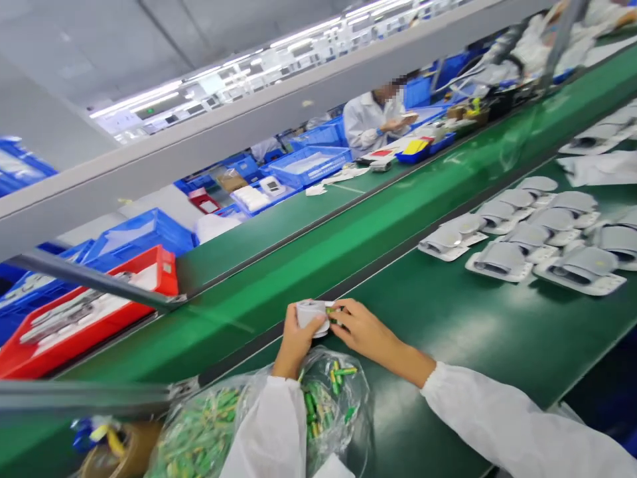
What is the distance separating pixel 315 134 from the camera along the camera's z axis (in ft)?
8.38

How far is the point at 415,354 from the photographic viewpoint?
0.33 meters

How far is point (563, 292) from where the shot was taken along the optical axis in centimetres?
38.6

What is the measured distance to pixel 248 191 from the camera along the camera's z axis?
5.301ft

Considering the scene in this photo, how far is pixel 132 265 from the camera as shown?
3.346 feet

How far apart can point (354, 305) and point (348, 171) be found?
37.26 inches

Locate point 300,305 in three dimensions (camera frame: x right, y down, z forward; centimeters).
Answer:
(-3.6, 18.1, 42.6)

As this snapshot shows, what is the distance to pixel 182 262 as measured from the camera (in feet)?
2.99

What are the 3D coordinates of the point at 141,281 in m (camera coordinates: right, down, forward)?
(-0.793, 0.251, 0.918)

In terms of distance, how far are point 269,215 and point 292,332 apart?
80.4cm

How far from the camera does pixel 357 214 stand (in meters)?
0.78

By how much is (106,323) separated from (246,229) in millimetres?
633

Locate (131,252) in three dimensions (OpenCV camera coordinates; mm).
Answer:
(-984, 92, 1080)

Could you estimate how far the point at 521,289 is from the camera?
0.42 m

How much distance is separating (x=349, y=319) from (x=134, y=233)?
1.74 meters

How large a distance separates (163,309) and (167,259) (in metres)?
0.35

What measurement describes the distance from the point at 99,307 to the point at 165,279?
1.283 ft

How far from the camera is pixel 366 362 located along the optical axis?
0.38 m
